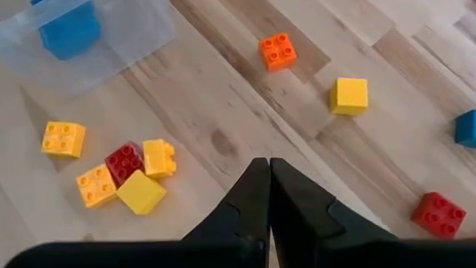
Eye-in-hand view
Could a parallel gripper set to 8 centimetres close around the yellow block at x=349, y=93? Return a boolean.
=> True
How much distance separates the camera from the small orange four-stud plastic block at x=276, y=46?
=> About 35.8 centimetres
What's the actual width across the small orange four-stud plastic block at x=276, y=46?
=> About 3.2 centimetres
